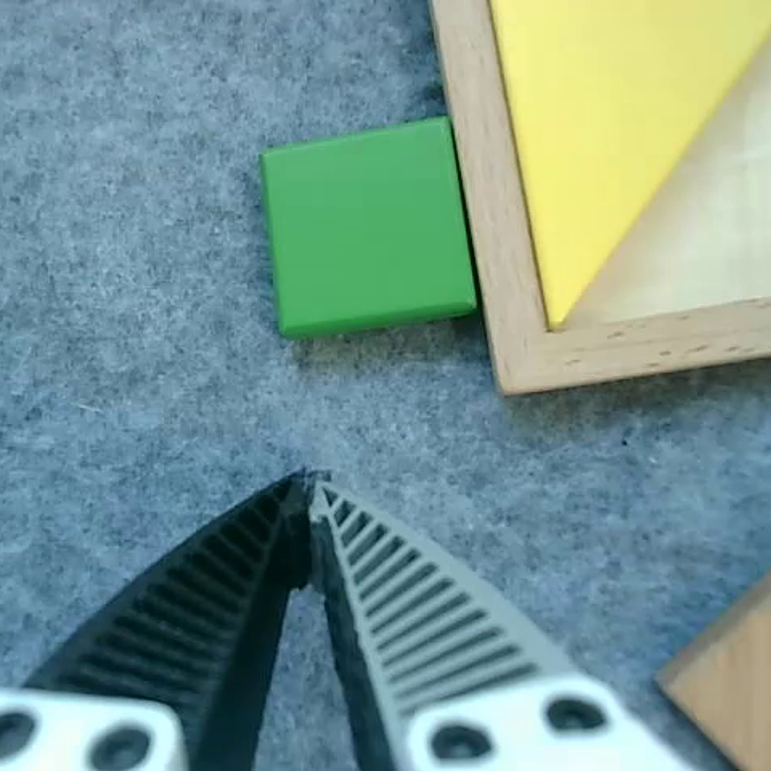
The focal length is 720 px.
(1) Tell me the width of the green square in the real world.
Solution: 0.033 m
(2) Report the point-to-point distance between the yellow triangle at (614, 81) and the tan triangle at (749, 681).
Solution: 0.099 m
